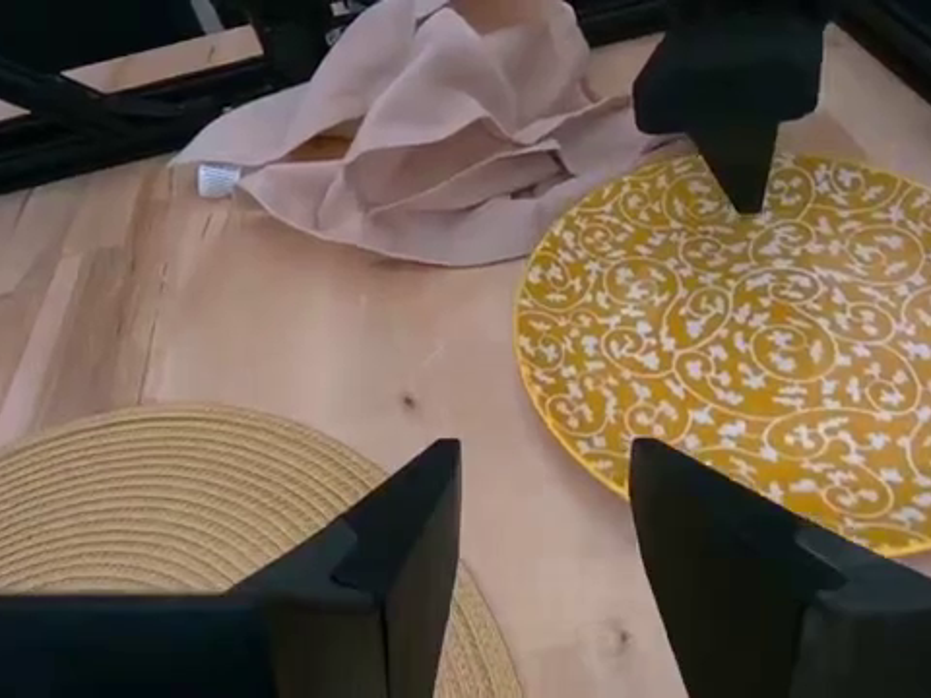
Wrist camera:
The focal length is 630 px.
planar gripper move to the beige napkin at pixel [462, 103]: left by 2.3 centimeters, then up by 6.3 centimeters
the beige napkin along-axis offset from the jaw tips: 25.7 centimeters
gripper tip distance to the plate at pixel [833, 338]: 21.3 centimeters
